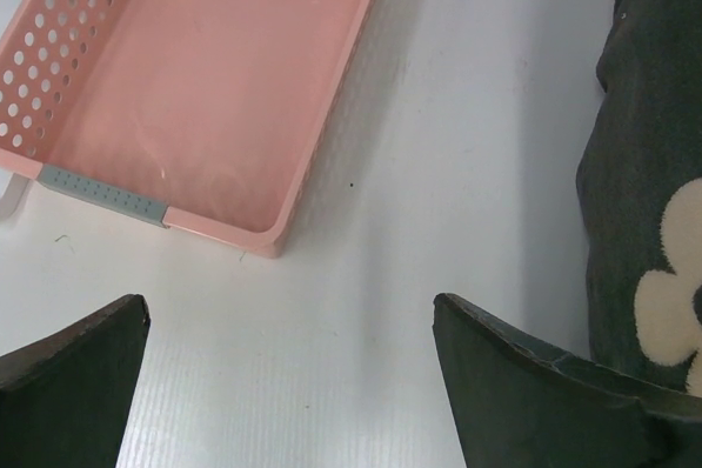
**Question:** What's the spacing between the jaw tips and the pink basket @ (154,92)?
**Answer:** 29.4 cm

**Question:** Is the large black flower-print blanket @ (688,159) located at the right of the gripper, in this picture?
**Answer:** yes

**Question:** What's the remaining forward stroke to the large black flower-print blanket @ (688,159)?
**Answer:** 7.4 cm

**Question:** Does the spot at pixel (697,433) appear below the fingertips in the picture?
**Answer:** yes

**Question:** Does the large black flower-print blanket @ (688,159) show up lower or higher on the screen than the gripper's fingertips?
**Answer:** higher

